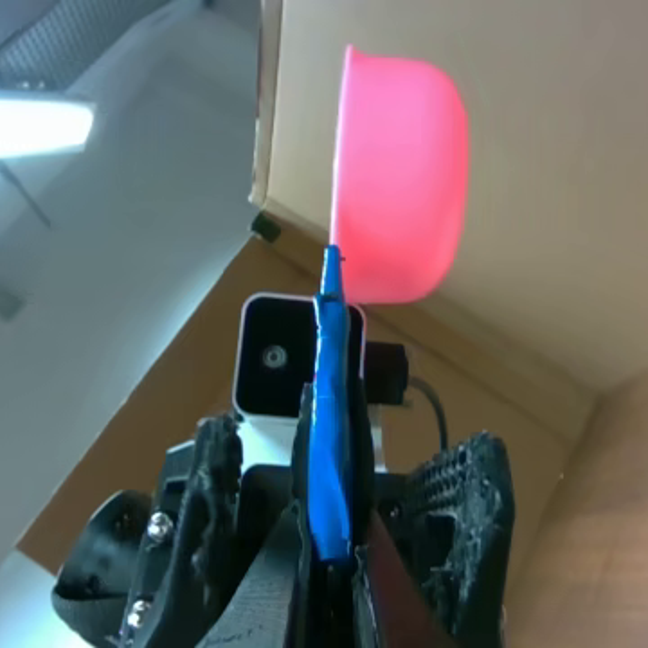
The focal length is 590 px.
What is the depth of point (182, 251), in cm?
257.2
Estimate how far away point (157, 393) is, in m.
1.10
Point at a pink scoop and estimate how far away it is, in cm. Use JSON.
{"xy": [400, 146], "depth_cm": 13.7}
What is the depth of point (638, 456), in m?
0.83
